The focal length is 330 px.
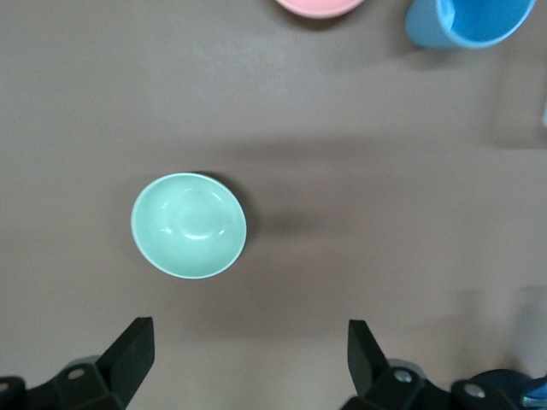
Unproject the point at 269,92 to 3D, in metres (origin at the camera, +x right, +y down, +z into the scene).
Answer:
(-0.007, -0.136, 0.394)

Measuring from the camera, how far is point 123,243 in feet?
1.497

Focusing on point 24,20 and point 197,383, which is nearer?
point 24,20

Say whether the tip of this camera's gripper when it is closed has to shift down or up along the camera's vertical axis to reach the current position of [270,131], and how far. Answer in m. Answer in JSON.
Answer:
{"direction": "up", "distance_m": 0.152}

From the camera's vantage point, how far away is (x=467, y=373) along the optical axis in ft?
1.738

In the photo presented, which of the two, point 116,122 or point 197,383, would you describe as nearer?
point 116,122

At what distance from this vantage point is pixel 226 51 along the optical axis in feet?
1.246

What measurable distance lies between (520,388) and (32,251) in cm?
73.6

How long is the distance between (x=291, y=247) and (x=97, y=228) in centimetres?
26.6

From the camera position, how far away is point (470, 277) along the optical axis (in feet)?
1.555

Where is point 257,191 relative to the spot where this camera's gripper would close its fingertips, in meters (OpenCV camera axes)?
(-0.013, -0.079, 0.271)

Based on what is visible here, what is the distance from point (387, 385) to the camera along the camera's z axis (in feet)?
0.327

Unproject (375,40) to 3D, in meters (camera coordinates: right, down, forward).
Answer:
(0.115, -0.191, 0.377)

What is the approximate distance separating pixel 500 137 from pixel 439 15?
0.687ft

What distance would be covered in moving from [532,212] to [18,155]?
679 mm

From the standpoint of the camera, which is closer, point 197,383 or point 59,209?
point 59,209

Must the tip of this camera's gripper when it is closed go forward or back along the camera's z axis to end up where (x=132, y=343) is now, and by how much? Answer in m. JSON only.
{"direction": "back", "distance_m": 0.036}

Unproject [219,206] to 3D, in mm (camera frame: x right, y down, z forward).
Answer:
(-73, 0, 430)

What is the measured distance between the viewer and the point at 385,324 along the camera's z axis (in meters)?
0.498

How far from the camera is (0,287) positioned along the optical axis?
0.474 metres

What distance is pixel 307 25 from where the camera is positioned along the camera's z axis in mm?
372

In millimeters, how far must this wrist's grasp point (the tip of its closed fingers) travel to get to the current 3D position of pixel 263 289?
322

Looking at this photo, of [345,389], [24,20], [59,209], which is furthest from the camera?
[345,389]

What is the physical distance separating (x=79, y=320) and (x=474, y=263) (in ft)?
1.923

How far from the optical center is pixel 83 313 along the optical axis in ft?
1.604

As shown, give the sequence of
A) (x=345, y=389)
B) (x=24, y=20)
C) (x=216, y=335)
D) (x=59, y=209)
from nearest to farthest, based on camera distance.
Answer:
(x=24, y=20) → (x=59, y=209) → (x=216, y=335) → (x=345, y=389)

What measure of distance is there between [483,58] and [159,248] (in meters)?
0.454
